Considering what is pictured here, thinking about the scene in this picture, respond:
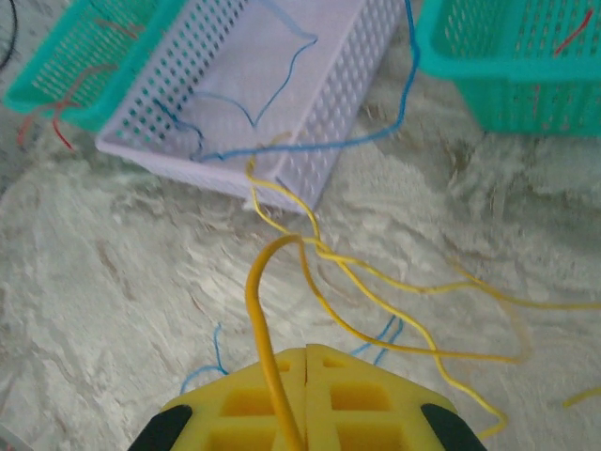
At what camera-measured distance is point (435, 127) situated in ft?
1.060

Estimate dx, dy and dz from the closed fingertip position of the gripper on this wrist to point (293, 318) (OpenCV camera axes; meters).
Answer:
(-0.008, 0.042, 0.212)

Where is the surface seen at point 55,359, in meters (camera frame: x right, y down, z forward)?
(-0.274, 0.149, 0.405)

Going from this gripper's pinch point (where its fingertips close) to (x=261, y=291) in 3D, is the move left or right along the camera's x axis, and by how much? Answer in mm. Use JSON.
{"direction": "left", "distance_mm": 37}

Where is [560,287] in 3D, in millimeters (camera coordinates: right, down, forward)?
(167, 40, 235)

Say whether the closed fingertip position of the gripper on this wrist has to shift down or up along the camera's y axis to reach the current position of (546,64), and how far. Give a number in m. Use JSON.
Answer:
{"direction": "up", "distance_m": 0.119}

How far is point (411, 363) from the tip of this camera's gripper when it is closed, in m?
0.187

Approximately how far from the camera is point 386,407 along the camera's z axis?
66 millimetres

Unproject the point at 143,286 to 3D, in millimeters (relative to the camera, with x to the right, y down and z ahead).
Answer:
(-171, 65, 394)

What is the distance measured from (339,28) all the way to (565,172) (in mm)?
294

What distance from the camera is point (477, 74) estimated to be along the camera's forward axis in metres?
0.203

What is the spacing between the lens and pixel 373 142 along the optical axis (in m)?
0.344

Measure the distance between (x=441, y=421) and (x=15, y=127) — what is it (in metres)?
0.860

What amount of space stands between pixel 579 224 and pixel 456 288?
9.1 centimetres

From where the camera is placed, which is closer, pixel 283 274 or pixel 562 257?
pixel 562 257

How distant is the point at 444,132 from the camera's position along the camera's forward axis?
31.7 centimetres

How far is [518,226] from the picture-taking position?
261 millimetres

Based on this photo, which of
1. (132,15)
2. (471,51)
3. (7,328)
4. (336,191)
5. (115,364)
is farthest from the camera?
(132,15)

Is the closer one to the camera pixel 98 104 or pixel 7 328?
pixel 98 104

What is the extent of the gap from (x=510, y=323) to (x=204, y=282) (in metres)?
0.263

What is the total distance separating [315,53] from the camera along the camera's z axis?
0.427 meters

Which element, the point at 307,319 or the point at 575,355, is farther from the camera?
the point at 307,319

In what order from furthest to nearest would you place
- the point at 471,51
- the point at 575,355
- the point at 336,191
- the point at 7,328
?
the point at 7,328 > the point at 336,191 > the point at 471,51 > the point at 575,355

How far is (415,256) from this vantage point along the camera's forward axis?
0.284 meters

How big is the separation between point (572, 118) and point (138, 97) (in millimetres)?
414

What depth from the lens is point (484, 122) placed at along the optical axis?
0.287 meters

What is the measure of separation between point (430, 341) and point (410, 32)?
310 mm
